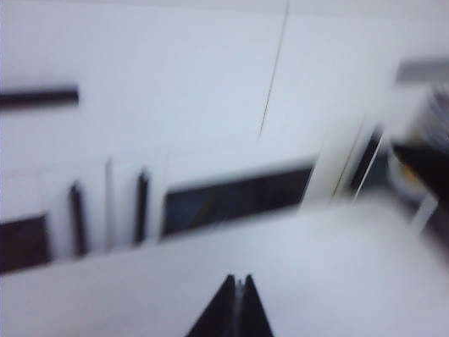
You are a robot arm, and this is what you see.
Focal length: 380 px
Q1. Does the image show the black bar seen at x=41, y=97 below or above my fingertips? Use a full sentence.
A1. The black bar seen at x=41, y=97 appears above the fingertips in the image.

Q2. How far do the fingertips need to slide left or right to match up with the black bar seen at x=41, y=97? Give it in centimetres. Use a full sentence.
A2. Lining my fingers up with the black bar seen at x=41, y=97 takes a sideways move of 21.4 centimetres left.

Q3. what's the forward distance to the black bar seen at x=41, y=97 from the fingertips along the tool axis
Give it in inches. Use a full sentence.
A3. Moving straight along its axis, the tool tip reaches the level of the black bar seen at x=41, y=97 after 10.5 inches.

